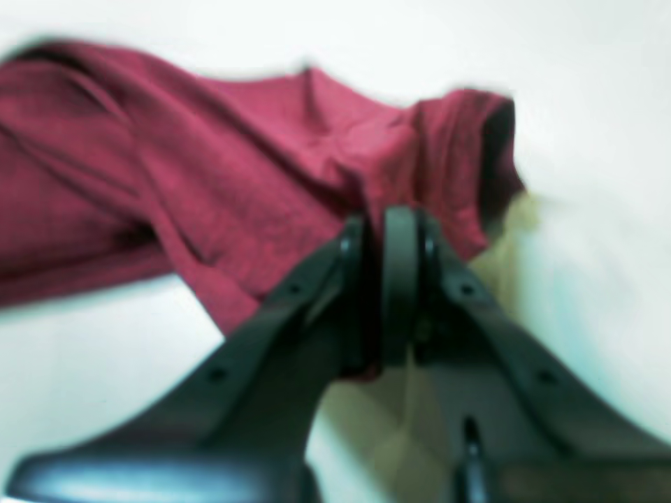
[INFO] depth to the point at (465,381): 3.0 in.
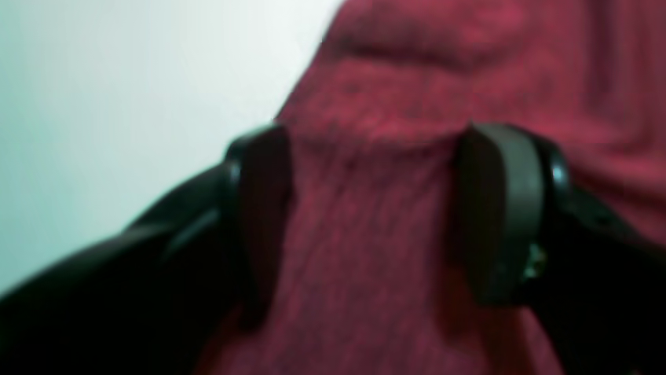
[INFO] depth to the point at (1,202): 4.9 in.
